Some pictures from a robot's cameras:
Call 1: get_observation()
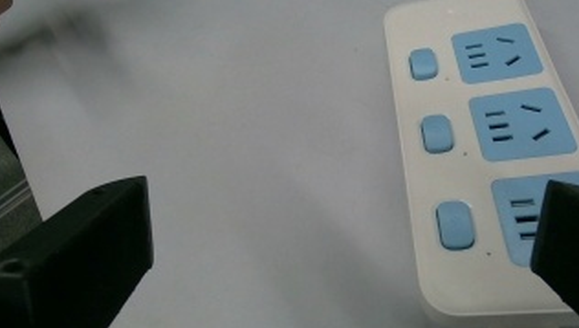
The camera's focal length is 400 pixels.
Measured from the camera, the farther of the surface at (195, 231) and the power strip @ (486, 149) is the surface at (195, 231).
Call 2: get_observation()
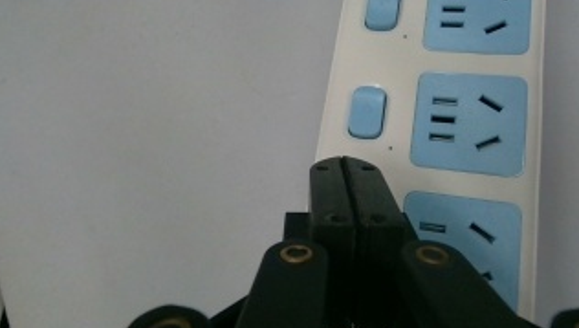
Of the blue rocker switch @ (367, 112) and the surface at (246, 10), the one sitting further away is the surface at (246, 10).
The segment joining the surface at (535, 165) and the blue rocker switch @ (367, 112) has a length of 5.4 cm.
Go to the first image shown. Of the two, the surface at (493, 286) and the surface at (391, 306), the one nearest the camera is the surface at (493, 286).
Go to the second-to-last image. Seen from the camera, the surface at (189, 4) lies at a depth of 33.9 cm.
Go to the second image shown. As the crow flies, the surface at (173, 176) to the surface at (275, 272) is 13.1 cm.
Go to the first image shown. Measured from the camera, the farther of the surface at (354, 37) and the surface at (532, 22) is the surface at (354, 37).
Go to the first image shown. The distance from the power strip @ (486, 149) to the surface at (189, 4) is 27.6 cm.
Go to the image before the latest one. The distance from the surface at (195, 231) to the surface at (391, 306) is 10.8 cm.
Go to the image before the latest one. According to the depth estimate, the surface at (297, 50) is 26.7 cm from the camera.
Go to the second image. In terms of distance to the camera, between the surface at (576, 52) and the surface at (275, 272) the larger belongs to the surface at (576, 52).
